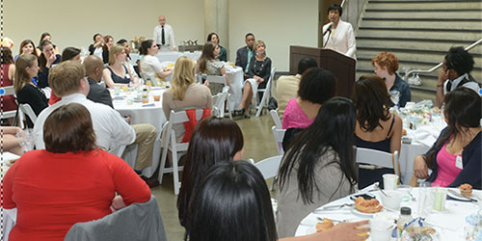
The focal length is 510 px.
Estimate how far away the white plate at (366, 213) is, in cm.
244.5
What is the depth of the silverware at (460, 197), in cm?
266.6
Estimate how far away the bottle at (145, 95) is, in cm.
585.2
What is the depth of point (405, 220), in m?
2.191
